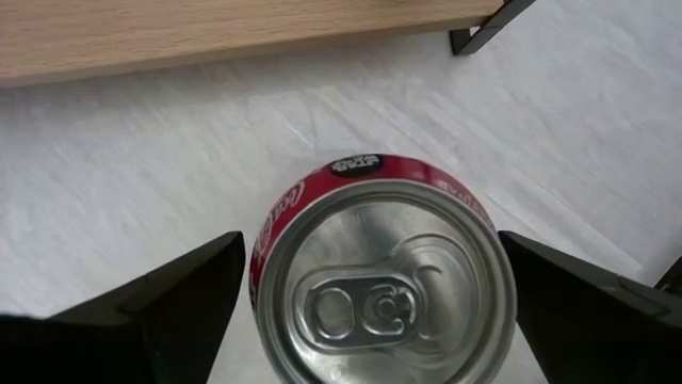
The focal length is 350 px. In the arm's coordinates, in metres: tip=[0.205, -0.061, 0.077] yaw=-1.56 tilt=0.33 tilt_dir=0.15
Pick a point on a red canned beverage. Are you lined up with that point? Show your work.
Red canned beverage: at (385, 293)
Where the gripper would land: (372, 250)
Error right in the image ≈ 0.002 m
Error up in the image ≈ -0.006 m
Image right, in the arm's axes = (cos(yaw), sin(yaw)) = (cos(-1.56), sin(-1.56)) = (0.011, -1.000)
Image up, in the arm's axes = (-sin(yaw), cos(yaw)) = (1.000, 0.011)
Move = error right × image right + error up × image up = 0.002 × (0.011, -1.000) + (-0.006) × (1.000, 0.011) = (-0.006, -0.002) m
Goal = tip + move = (0.205, -0.061) + (-0.006, -0.002) = (0.199, -0.063) m
Length of the move = √((-0.006)² + (-0.002)²) = 0.006 m
Lined up (within 0.02 m)? 0.006 < 0.02, so yes
